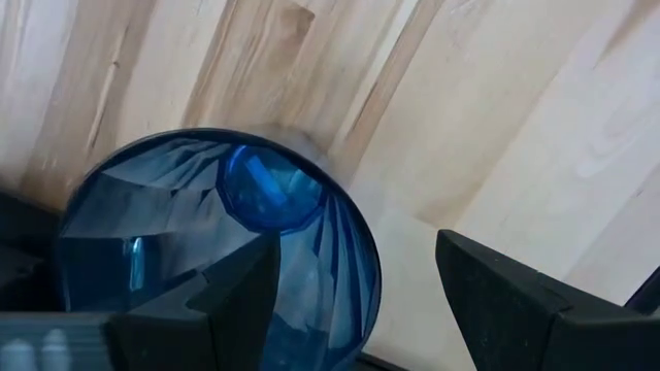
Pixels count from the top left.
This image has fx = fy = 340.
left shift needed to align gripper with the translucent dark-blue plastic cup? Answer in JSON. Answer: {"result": true}
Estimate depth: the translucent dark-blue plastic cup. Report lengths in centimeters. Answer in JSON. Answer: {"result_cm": 19.7}
